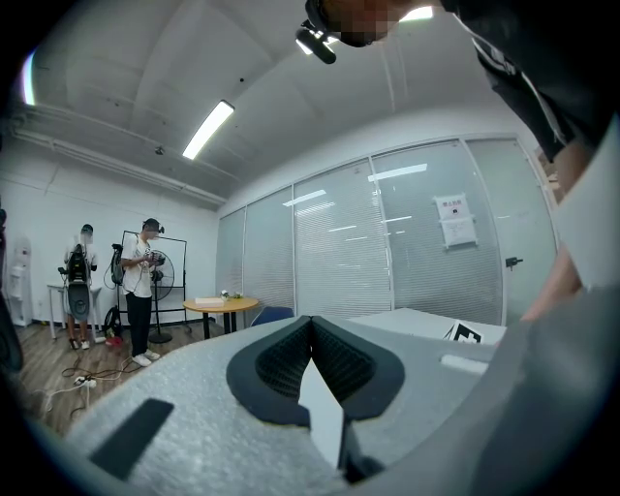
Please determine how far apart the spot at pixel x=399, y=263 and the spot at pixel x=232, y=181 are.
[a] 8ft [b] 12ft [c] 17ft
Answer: [b] 12ft
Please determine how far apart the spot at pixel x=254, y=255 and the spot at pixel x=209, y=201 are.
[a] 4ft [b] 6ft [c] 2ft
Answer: [b] 6ft
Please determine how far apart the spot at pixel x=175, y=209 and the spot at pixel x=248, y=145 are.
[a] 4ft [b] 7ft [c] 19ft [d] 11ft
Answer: [b] 7ft
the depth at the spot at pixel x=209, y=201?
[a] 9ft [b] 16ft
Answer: [a] 9ft
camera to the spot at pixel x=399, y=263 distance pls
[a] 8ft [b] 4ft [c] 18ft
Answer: [b] 4ft
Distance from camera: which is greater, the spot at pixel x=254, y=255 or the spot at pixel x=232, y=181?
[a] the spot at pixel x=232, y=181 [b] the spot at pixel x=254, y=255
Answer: [a] the spot at pixel x=232, y=181
